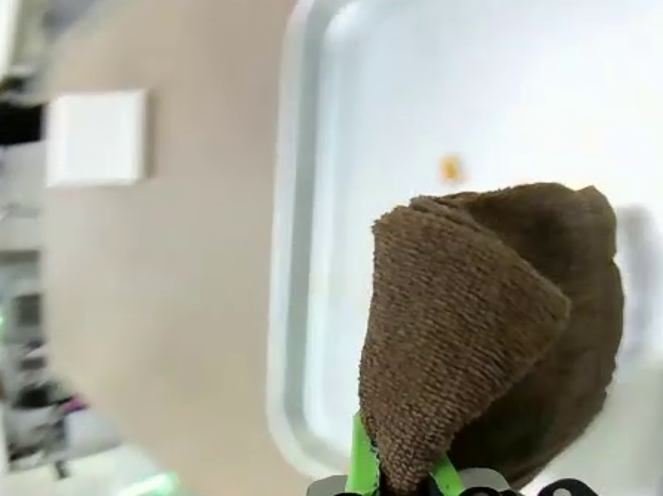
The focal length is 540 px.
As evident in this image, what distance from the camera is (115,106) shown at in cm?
58.2

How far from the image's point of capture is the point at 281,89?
16.90 inches

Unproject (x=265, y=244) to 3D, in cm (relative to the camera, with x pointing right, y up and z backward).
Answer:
(-5.4, 0.3, -44.4)

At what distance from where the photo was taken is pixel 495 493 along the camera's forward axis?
94 mm

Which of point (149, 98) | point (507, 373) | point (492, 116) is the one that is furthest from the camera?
point (149, 98)

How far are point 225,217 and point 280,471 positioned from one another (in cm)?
23.2

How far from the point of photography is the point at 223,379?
0.493 meters

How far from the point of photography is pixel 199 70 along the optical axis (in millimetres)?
521

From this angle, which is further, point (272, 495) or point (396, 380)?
point (272, 495)

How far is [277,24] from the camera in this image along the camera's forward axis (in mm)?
433

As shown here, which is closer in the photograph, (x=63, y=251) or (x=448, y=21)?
(x=448, y=21)

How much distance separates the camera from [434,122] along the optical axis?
327mm

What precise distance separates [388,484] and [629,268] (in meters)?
0.194

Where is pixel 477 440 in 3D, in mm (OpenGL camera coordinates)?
(39, -49, -131)

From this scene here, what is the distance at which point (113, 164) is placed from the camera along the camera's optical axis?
586 mm

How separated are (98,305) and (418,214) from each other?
70.8cm

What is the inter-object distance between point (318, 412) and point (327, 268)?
111mm

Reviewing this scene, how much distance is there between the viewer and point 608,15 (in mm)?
243

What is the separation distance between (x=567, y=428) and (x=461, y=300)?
0.256 ft

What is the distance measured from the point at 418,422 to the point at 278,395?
0.307 metres

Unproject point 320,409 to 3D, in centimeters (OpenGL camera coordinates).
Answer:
(-0.7, -12.2, -39.9)

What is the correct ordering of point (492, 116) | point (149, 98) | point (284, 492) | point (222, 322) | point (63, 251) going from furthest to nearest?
point (63, 251)
point (149, 98)
point (222, 322)
point (284, 492)
point (492, 116)

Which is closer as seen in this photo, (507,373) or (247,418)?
(507,373)
